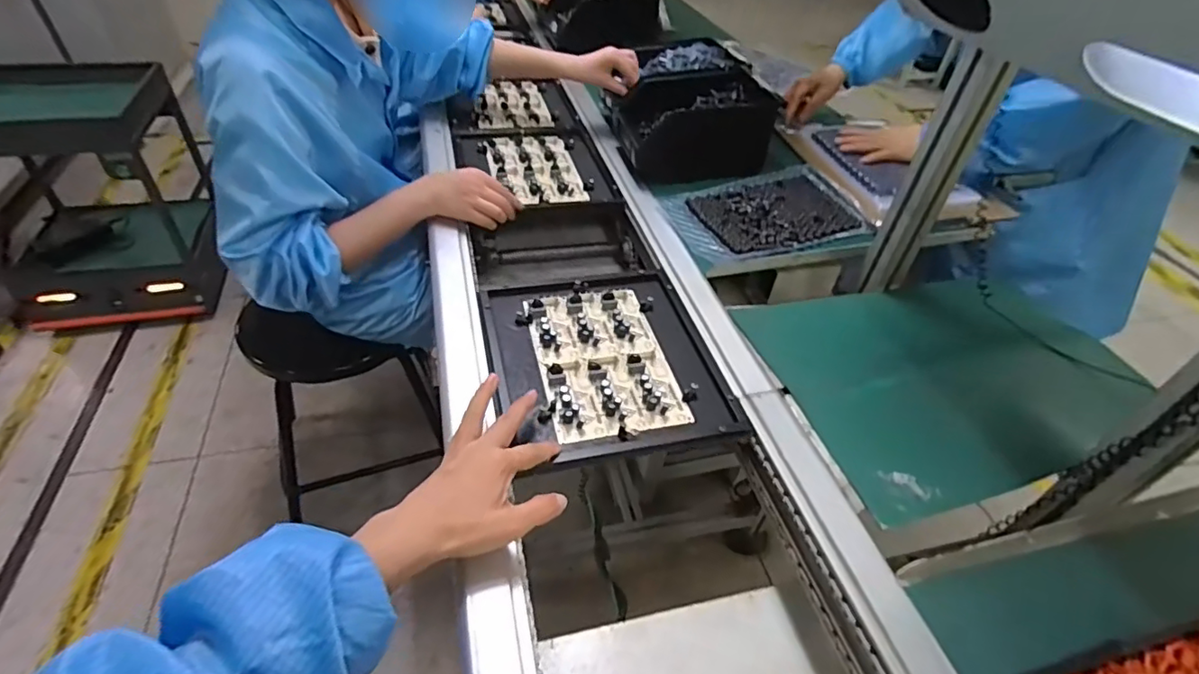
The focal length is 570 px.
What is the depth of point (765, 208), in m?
0.80
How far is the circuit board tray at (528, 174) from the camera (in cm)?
89.1
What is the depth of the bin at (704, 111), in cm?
93.3
